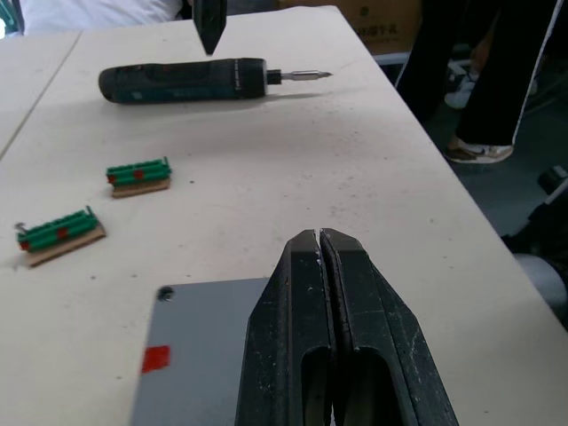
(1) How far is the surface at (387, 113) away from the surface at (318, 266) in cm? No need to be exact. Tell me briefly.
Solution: Best guess: 29 cm.
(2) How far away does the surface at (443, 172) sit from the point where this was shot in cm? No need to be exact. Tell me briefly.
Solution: Roughly 27 cm from the viewpoint.
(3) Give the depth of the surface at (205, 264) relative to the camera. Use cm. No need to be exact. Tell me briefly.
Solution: Depth: 22 cm.
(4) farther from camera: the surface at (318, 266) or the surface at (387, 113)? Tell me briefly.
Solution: The surface at (387, 113) is farther.
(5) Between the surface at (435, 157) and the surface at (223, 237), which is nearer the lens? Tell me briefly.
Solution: The surface at (223, 237) is the nearer one.
